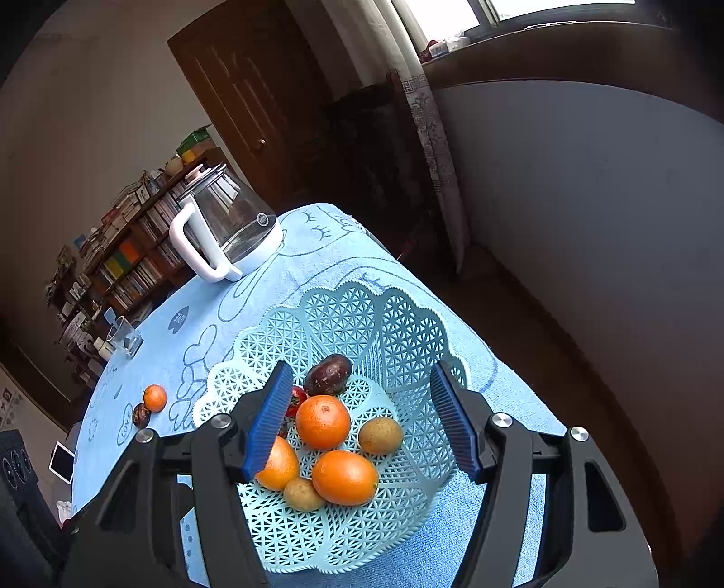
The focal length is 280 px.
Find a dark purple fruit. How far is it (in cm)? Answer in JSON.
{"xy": [328, 376], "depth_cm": 19.7}
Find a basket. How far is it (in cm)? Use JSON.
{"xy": [393, 339], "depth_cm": 20.8}
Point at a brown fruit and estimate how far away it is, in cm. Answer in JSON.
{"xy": [300, 495], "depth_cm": 14.1}
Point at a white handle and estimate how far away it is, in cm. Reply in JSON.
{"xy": [212, 274], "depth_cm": 40.1}
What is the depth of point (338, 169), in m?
1.751
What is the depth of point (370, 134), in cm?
104.8
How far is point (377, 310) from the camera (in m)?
0.215
